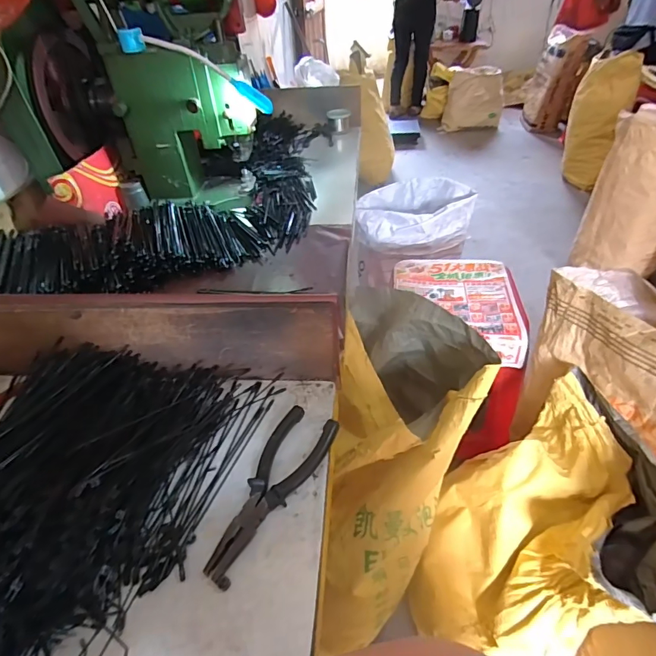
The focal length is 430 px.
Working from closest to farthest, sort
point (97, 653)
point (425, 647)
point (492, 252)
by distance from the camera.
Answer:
point (425, 647) → point (97, 653) → point (492, 252)

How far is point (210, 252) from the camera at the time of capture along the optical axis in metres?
0.76

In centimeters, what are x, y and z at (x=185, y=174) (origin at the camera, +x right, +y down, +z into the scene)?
(-30.0, -32.4, 91.2)

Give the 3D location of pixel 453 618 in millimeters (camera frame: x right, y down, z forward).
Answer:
(221, 515, 765)

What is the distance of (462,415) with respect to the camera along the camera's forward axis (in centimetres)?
58.6

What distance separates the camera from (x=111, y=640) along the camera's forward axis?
35.1 centimetres

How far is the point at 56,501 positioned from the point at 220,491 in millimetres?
143

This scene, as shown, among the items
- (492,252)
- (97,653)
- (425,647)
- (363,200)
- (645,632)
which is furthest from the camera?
(492,252)

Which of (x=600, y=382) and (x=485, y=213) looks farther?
(x=485, y=213)

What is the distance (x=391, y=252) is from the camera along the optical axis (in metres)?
1.55

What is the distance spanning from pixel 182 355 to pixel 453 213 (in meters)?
1.24

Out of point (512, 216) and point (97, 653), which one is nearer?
point (97, 653)

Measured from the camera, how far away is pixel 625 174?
1.67 metres

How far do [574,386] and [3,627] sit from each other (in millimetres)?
904

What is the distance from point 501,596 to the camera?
0.77 metres

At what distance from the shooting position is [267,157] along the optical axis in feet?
3.60

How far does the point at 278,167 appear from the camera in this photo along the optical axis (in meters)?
1.08

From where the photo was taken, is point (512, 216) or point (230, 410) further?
point (512, 216)

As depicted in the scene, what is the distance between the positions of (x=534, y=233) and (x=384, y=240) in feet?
4.14

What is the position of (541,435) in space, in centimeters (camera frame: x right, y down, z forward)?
(43.5, 21.9, 88.2)

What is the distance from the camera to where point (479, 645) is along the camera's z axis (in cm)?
73.5

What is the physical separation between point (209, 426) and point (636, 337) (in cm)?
73.3

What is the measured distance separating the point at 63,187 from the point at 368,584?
0.89 m
